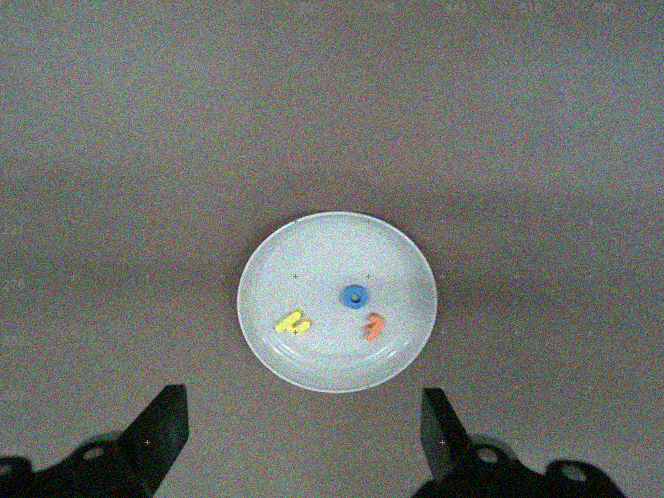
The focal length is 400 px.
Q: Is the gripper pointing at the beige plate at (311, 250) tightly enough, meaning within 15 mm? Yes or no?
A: no
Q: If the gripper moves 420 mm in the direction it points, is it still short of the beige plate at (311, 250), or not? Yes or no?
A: no
